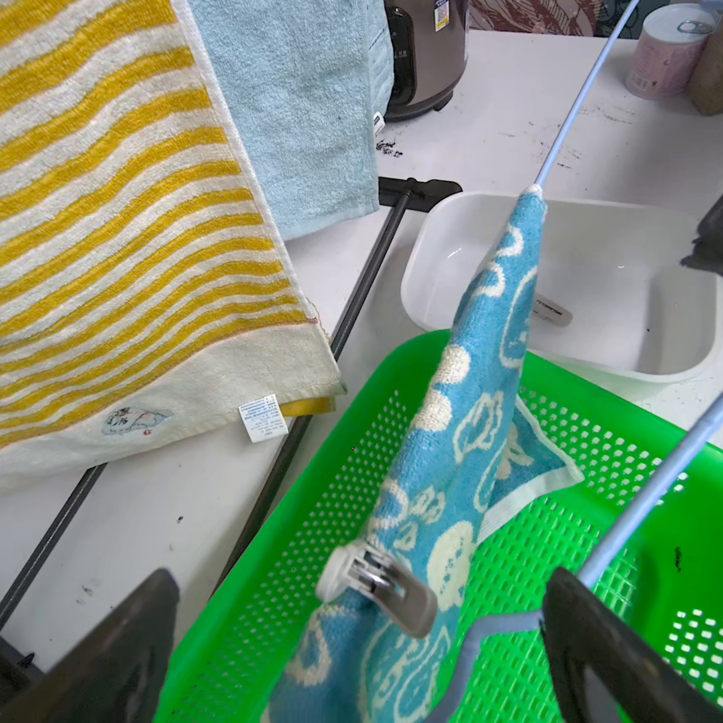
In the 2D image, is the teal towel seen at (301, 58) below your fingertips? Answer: No.
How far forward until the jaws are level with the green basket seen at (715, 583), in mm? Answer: Around 99 mm forward.
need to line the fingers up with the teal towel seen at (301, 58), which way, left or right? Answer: Pretty sure it's left.
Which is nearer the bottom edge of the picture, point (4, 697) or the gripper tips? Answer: Point (4, 697) is closer to the bottom edge than the gripper tips.
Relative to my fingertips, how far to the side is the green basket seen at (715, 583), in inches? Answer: I'd say 8.6 in right.
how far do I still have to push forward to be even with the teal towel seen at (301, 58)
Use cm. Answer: 32.5 cm ahead.
